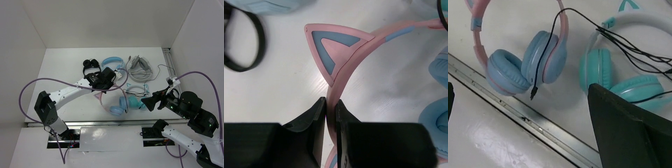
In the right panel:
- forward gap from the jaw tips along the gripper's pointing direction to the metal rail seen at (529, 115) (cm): 14
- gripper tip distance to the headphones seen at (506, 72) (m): 0.21
